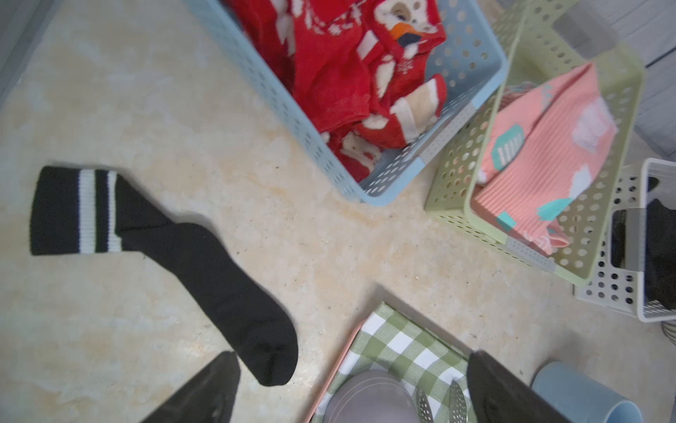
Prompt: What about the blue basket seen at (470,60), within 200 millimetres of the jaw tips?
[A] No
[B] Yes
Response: A

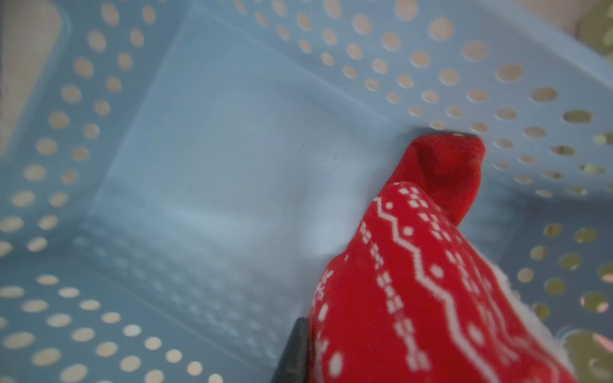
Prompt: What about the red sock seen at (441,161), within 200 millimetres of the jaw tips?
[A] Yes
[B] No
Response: A

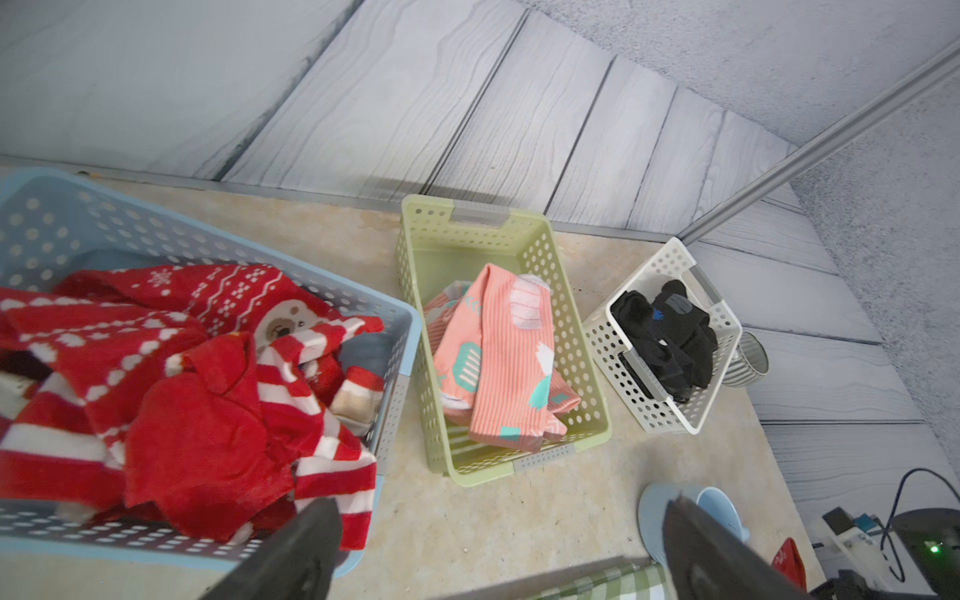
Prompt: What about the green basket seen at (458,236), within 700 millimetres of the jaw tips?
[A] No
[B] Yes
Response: B

